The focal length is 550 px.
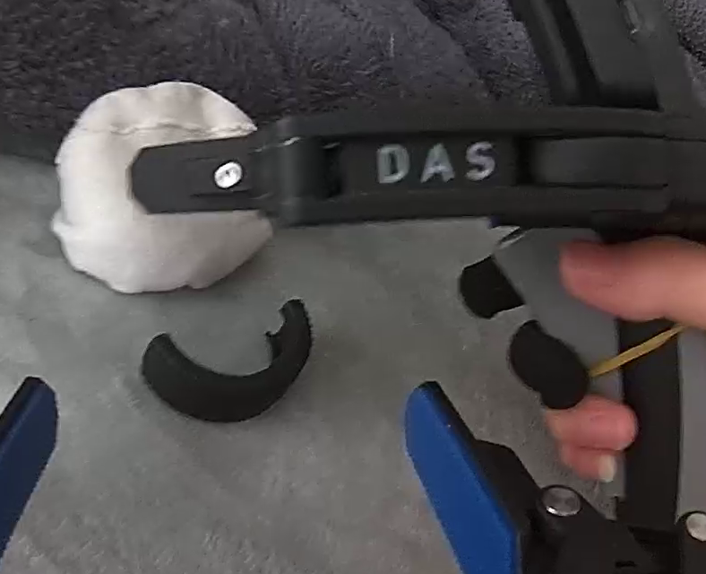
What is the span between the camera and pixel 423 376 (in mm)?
190

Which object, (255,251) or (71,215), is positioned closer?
(71,215)

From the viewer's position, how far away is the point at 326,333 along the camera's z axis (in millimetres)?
186

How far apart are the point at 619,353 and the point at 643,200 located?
6.1 cm

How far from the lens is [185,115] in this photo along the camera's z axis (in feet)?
0.552

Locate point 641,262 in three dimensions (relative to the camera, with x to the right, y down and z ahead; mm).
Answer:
(65, -4, 110)

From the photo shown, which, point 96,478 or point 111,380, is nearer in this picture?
point 96,478

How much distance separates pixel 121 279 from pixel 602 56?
0.143 metres

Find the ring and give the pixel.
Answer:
(224, 397)

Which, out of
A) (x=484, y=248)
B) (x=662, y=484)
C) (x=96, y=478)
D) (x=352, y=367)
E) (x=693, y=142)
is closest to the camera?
(x=693, y=142)

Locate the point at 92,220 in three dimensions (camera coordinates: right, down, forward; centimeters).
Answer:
(-7.6, -1.9, 14.8)

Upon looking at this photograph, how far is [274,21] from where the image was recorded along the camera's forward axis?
215 millimetres

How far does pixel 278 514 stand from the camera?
0.132 metres

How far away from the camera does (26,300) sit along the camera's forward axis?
0.141 m

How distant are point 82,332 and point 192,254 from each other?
0.134ft

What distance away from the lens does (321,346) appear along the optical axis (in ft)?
0.592

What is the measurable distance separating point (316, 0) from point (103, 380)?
7.64 inches

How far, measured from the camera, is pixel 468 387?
0.196 metres
